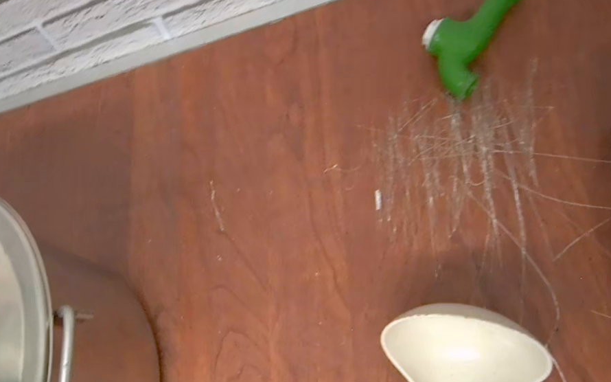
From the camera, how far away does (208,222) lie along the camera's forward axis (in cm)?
44.0

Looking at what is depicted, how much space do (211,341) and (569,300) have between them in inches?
10.19

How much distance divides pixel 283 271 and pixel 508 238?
164 millimetres

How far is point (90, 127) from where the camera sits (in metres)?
0.521

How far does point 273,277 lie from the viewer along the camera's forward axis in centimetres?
40.6

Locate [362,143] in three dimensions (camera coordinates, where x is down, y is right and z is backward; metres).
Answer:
(-0.036, 0.043, -0.439)

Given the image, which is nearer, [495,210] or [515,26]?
[495,210]

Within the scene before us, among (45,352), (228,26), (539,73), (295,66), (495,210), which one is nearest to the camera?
(45,352)

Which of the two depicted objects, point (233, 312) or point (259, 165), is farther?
point (259, 165)

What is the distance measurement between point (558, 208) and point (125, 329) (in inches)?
12.94

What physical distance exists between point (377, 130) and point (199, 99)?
0.187 metres

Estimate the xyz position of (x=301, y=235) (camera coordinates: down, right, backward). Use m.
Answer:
(0.037, -0.006, -0.416)

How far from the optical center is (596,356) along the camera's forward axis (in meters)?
0.347

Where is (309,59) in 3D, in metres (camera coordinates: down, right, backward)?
(-0.116, -0.002, -0.488)

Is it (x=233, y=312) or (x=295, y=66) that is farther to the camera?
(x=295, y=66)

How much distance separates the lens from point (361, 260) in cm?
39.8

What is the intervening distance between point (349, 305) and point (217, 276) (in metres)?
0.118

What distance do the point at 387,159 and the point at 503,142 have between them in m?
0.081

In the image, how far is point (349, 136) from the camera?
0.445 metres

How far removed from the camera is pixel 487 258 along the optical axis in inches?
15.04

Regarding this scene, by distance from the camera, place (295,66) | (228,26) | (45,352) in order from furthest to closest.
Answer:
(228,26) > (295,66) > (45,352)

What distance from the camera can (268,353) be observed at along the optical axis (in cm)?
38.0

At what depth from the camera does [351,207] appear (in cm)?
41.7
